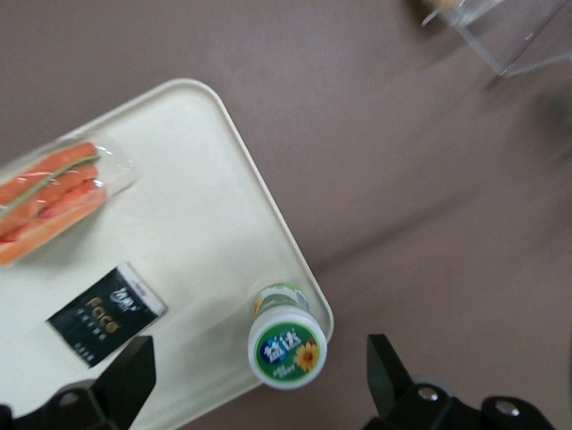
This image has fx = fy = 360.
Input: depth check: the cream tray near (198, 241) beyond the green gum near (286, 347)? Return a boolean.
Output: True
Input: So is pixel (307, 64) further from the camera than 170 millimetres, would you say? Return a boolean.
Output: True
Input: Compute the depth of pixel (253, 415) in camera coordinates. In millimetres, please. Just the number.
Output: 338
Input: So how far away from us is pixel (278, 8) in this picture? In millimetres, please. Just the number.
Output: 305
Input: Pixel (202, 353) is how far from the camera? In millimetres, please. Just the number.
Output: 326
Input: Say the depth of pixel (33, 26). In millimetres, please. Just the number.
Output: 293
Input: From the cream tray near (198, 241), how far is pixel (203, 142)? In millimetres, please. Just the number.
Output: 85
